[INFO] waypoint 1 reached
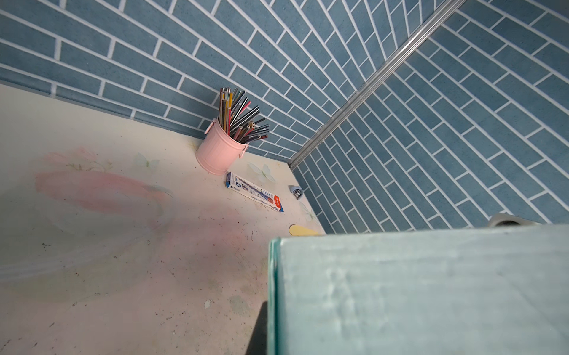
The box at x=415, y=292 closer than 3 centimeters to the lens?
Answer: no
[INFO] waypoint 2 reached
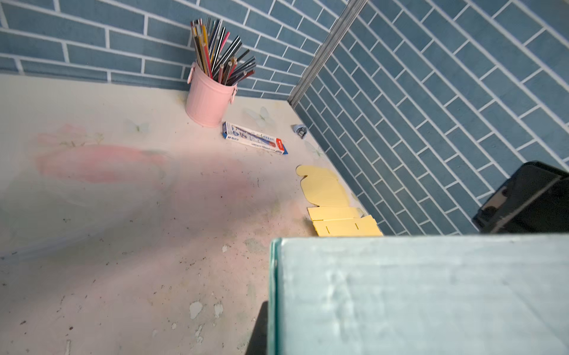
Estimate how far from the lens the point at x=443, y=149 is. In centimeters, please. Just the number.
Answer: 63.2
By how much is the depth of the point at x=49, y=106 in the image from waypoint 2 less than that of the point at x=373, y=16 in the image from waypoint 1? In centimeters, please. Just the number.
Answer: 26.9
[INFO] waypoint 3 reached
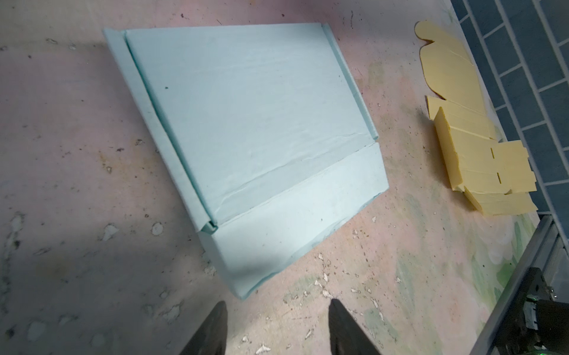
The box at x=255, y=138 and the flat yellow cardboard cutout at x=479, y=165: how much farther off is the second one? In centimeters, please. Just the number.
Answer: 23.7
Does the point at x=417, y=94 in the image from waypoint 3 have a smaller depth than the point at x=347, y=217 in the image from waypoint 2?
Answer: yes
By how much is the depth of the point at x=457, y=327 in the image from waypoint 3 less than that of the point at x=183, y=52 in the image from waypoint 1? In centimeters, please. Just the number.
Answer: 20.3
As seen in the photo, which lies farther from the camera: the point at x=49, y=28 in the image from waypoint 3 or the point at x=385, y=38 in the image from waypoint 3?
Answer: point at x=385, y=38 in the image from waypoint 3
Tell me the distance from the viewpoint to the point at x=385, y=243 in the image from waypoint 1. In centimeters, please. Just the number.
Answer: 6.7
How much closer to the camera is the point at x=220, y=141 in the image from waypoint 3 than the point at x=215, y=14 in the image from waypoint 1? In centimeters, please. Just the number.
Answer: 30.3
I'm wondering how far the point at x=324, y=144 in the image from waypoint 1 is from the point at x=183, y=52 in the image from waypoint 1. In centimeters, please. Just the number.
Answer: 62.9
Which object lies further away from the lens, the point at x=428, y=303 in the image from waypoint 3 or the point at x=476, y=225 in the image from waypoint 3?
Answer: point at x=476, y=225 in the image from waypoint 3
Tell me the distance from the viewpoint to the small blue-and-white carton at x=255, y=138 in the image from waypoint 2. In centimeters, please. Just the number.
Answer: 57.7
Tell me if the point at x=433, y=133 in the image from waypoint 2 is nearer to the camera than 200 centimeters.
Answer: yes
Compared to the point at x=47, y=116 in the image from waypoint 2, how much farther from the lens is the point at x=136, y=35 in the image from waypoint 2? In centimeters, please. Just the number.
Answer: 9.8
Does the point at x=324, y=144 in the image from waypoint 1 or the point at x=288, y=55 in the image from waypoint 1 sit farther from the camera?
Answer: point at x=324, y=144 in the image from waypoint 1
